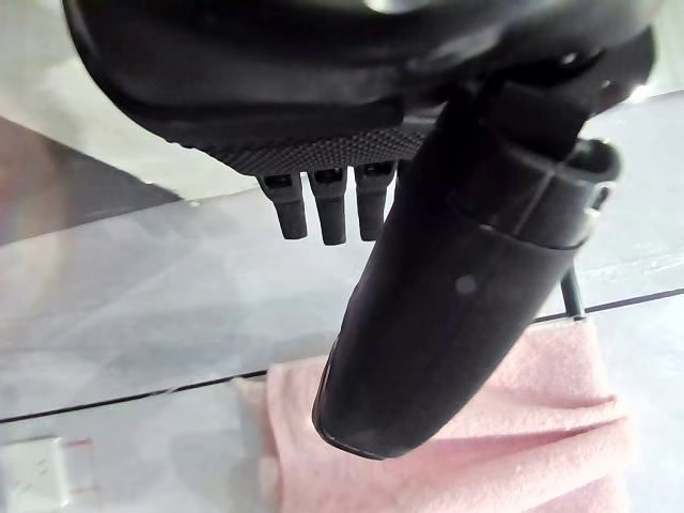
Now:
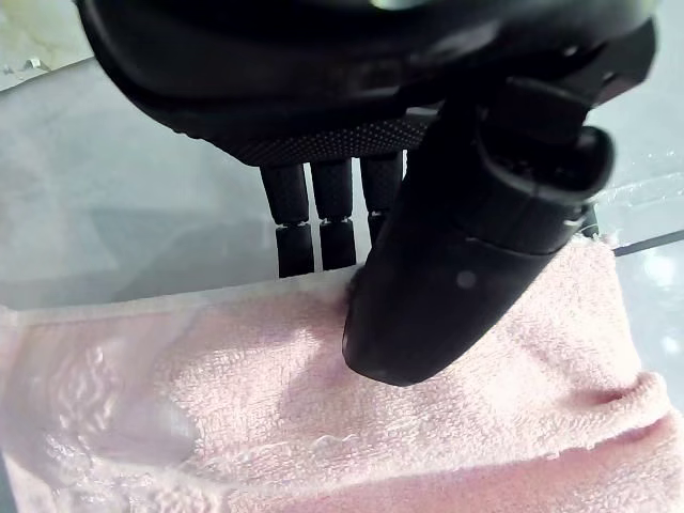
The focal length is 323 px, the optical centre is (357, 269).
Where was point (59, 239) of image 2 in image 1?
[263, 299]
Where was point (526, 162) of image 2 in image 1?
on the gripper
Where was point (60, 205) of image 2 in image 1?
[265, 280]
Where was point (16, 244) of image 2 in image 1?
[239, 300]
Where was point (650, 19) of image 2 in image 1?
on the gripper
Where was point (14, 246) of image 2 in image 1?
[237, 301]
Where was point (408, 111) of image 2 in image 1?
on the gripper
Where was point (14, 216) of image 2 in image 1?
[239, 285]
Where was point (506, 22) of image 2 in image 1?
on the gripper
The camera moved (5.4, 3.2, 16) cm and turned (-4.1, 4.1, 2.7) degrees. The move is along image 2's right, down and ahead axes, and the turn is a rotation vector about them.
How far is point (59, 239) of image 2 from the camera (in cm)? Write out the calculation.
In image 1: (263, 299)
Lens distortion: small
Without the rotation = (263, 299) rotated by (4.1, -4.1, -2.7) degrees = (239, 281)
Parallax in x = 239 − 59 = 180 px
Pixels from centre = 239 − 357 = -118 px
Depth = (focal length × move right − pixels from centre × move ahead) ÷ parallax = (323 × 5.4 − (-118) × 16) ÷ 180 = (1744.2 − (-1888)) ÷ 180 = 3632.2 ÷ 180 = 20.2 cm
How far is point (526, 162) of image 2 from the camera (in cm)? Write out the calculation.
In image 1: it moves with the camera, so can't triangulate
Depth by eye ≈ 4.8 cm
